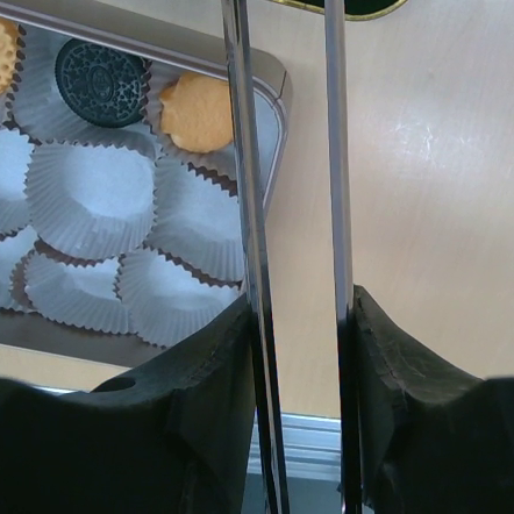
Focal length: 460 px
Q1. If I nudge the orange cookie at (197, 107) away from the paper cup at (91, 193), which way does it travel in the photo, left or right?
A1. right

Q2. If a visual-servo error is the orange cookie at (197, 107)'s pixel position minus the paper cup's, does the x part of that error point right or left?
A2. right

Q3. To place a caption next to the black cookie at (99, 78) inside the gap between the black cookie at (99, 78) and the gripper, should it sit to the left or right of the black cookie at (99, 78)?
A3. right

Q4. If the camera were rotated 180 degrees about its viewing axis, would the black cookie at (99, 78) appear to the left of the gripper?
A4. no

